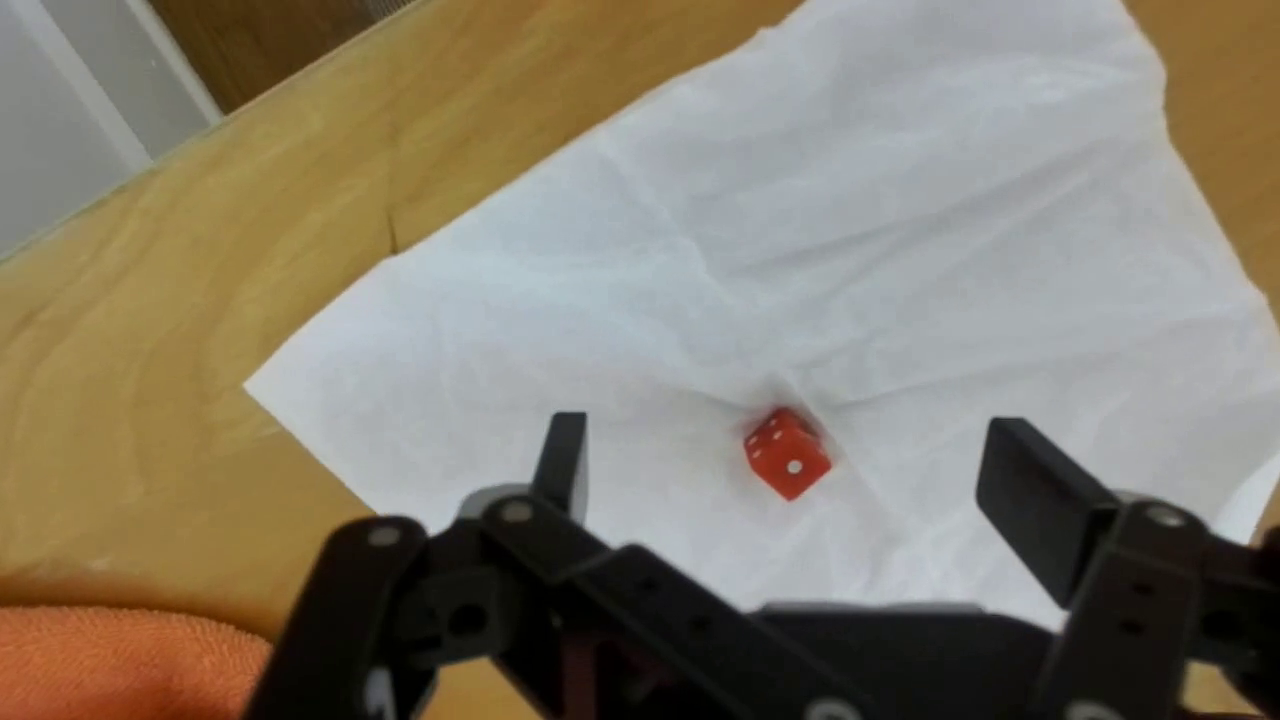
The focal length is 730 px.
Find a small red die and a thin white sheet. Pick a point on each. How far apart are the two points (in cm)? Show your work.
Small red die: pixel (787, 457), depth ≈ 18.4 cm
Thin white sheet: pixel (949, 230), depth ≈ 17.5 cm
Gap in the image plane ≈ 6.7 cm
Depth gap = 18.4 - 17.5 = 0.9 cm
Distance = √(gap in the image plane² + depth gap²) = √(6.7² + 0.9²) = 6.8 cm
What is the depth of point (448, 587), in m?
0.110
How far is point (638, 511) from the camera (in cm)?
20.0
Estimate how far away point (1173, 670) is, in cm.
7.6
